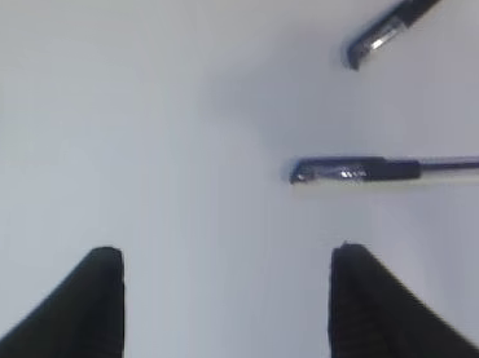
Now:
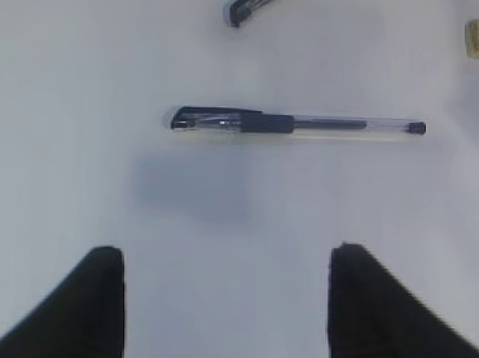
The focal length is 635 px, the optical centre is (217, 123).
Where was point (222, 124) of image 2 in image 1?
[344, 176]
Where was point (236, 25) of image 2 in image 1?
[354, 67]
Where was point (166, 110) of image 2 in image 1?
[282, 163]
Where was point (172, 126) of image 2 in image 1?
[291, 180]
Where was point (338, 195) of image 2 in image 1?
[470, 242]
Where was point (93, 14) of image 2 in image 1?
[209, 67]
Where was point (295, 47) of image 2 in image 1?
[420, 83]
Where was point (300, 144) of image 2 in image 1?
[428, 189]
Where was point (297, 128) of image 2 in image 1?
[424, 173]
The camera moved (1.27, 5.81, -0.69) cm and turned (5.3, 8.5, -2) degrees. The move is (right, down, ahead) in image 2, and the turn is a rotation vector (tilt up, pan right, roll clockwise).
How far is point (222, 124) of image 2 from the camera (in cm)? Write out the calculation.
In image 1: (344, 176)
Lens distortion: small
With the camera's turn undone = (344, 176) rotated by (-5.3, -8.5, 2) degrees = (246, 237)
Disparity in y = 237 - 124 = 113 px
Pixels from centre = 237 - 123 = 114 px
Depth = (focal length * move down - pixels from centre * move ahead) / disparity = (635 * 5.81 - 114 * (-0.69)) / 113 = (3689.35 - (-78.66)) / 113 = 3768.01 / 113 = 33.3 cm
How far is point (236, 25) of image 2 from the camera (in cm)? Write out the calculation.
In image 1: (354, 67)
Lens distortion: small
With the camera's turn undone = (354, 67) rotated by (-5.3, -8.5, 2) degrees = (258, 130)
Disparity in y = 130 - 25 = 105 px
Pixels from centre = 130 - 123 = 7 px
Depth = (focal length * move down - pixels from centre * move ahead) / disparity = (635 * 5.81 - 7 * (-0.69)) / 105 = (3689.35 - (-4.83)) / 105 = 3694.18 / 105 = 35.2 cm
